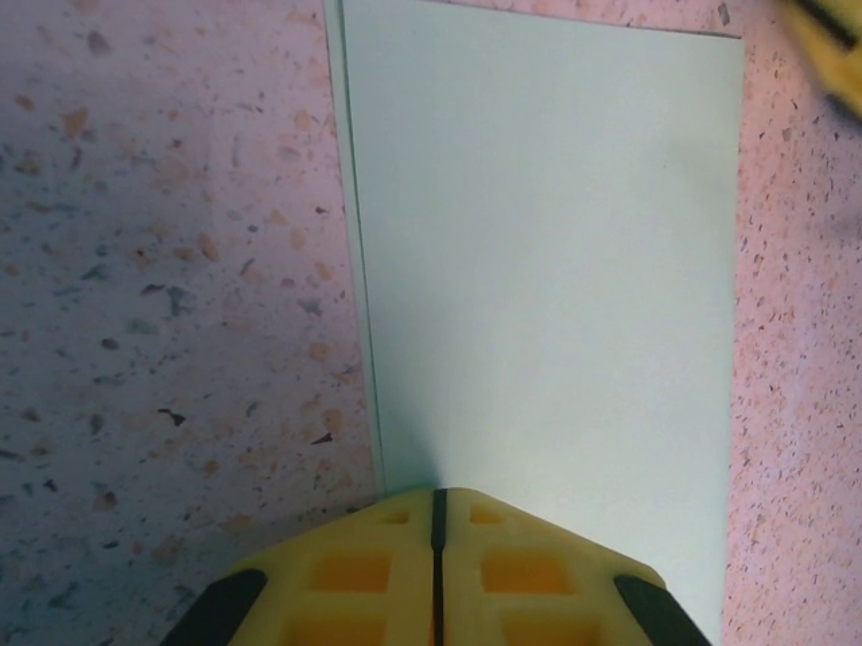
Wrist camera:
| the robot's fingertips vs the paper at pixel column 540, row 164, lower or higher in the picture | lower |
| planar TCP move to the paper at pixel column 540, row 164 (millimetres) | right by 17, then up by 56 |
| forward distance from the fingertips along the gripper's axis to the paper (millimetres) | 27 |
